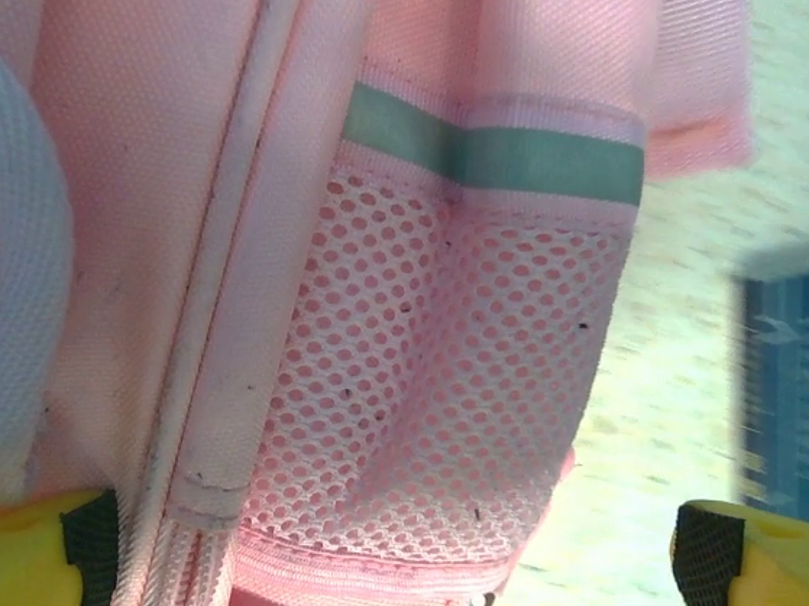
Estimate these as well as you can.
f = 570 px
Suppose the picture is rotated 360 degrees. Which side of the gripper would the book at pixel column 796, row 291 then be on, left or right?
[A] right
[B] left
[A]
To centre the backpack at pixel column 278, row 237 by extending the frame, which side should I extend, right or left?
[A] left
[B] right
[A]
